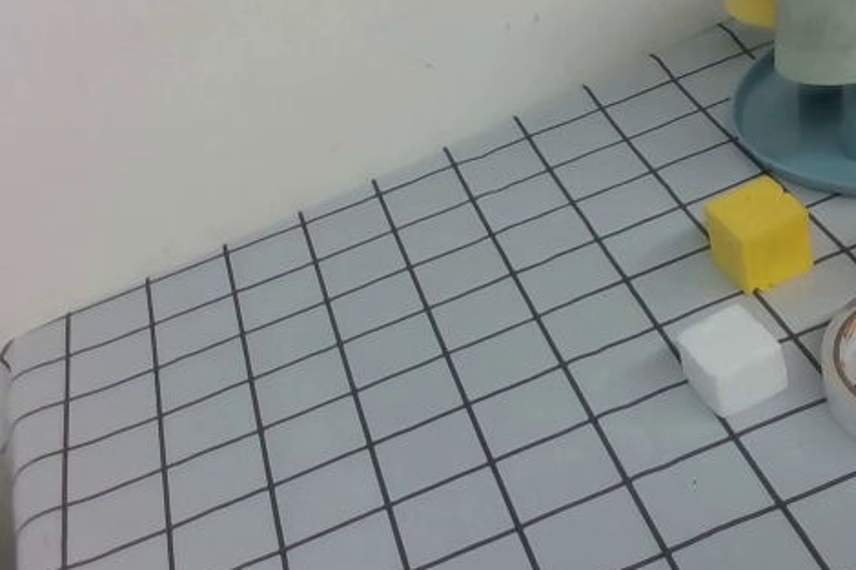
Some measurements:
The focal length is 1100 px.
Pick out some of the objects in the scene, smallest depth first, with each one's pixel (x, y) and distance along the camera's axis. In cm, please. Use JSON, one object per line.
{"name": "white cube", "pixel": [729, 357], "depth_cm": 44.9}
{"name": "yellow cube", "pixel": [758, 232], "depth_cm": 49.1}

